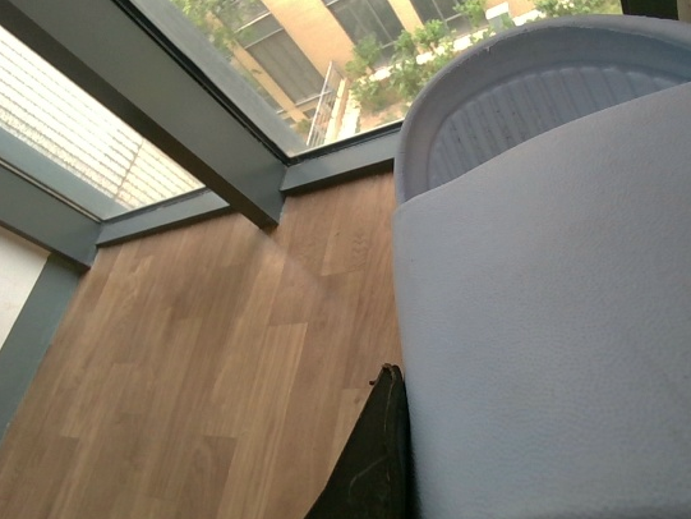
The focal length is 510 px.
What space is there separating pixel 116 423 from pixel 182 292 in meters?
0.344

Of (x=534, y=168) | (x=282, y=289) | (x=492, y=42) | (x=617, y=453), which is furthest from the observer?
(x=282, y=289)

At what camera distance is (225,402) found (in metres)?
1.001

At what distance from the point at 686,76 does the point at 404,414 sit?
9.2cm

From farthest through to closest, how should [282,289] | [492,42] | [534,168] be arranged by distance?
[282,289] → [492,42] → [534,168]

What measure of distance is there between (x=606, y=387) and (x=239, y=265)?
1.197 metres

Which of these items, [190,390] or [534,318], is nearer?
[534,318]

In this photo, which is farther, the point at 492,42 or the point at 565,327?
the point at 492,42

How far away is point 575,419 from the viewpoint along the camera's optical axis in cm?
6.2

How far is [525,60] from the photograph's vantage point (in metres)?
0.123

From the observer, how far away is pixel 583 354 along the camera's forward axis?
0.066 meters

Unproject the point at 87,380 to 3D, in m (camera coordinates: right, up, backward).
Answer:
(-0.685, -0.321, -1.363)

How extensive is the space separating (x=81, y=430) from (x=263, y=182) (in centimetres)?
75.3

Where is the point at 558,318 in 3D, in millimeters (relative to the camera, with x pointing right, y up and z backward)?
(30, -8, -70)

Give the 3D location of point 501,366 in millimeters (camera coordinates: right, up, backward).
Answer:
(22, -15, -71)

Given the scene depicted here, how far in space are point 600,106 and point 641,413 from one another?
82mm

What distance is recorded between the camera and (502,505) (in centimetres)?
5.9

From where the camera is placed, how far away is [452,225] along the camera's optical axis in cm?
9.5

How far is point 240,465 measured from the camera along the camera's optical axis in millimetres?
889

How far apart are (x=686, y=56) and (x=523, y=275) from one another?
67 millimetres

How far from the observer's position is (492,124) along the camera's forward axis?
0.420 feet

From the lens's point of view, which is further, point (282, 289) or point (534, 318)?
point (282, 289)

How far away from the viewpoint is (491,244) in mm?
85
